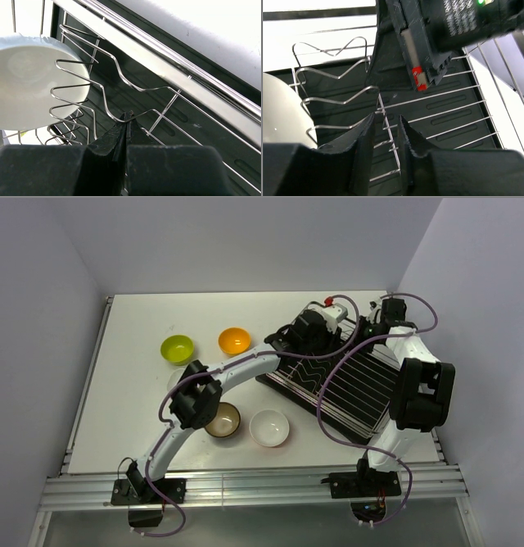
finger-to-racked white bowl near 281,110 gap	147 mm
